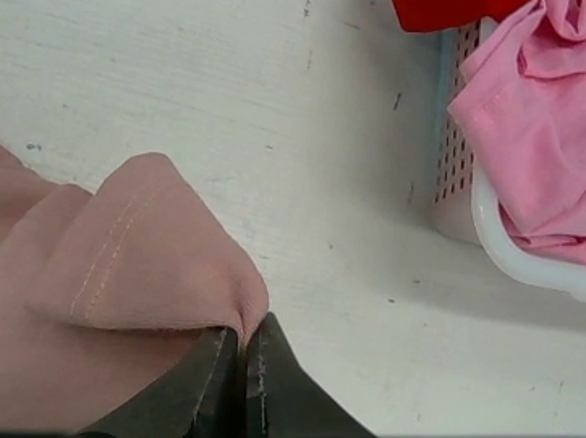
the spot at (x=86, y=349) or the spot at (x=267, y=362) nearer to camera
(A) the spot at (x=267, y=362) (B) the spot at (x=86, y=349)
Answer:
A
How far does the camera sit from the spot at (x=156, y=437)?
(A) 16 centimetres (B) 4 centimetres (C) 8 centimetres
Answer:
C
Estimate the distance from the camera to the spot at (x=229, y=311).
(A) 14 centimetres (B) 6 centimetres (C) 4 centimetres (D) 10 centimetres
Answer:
A
